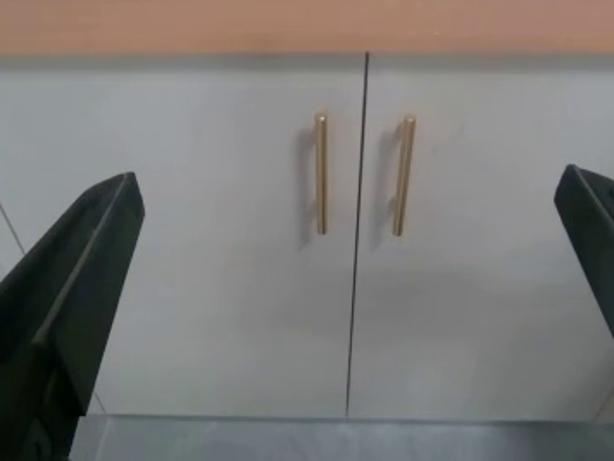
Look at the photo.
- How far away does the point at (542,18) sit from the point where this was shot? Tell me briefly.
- Maybe 18.6 inches.
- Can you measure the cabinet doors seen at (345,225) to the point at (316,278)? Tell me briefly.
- Close to 3.8 inches.
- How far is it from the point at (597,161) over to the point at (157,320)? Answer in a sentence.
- I'd say 22.1 inches.
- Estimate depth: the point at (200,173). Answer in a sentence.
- Its depth is about 22.3 inches.
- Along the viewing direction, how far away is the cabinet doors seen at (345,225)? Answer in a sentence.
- It's 24.2 inches away.
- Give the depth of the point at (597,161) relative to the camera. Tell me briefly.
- 21.2 inches or so.
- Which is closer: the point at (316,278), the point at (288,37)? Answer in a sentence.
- The point at (288,37) is in front.
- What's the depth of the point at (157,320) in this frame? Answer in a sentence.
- It's about 29.4 inches away.
